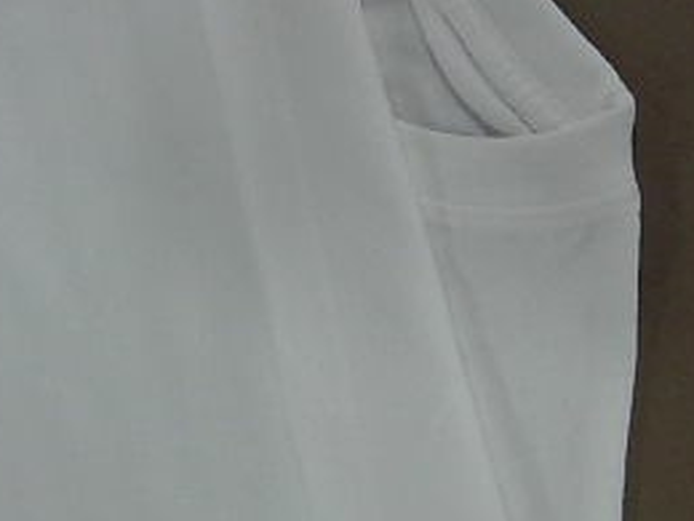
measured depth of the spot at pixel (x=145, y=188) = 38.1cm
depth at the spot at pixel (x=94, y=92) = 38.6cm
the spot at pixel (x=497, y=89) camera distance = 34.1cm
